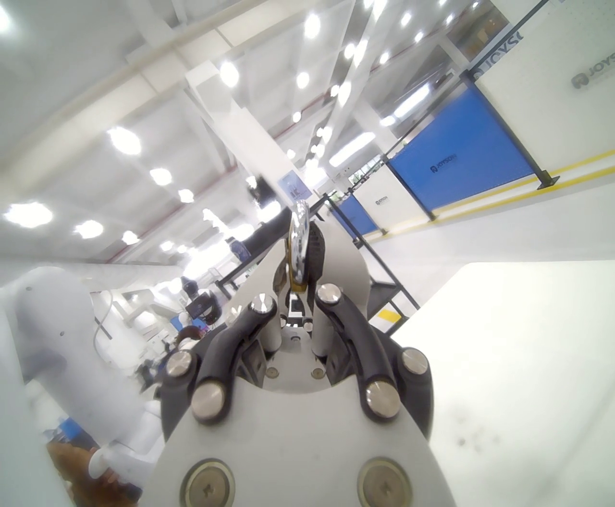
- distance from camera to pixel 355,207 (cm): 473
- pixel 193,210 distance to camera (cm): 528
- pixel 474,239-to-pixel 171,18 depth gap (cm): 39
